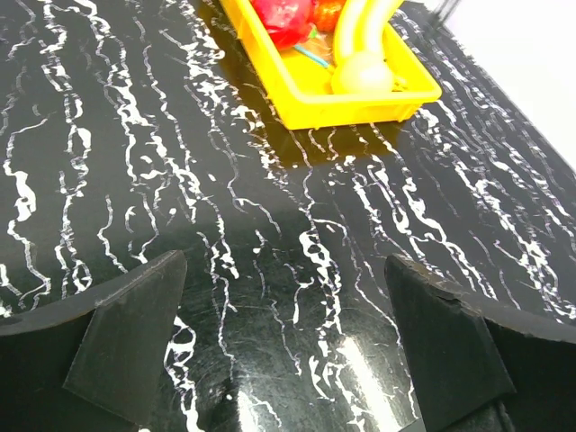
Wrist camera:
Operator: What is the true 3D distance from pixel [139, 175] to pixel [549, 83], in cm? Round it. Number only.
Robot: 78
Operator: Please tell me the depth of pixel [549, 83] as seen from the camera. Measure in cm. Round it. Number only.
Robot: 69
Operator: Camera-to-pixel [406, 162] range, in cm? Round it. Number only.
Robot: 49
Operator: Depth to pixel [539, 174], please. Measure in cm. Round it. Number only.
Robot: 59
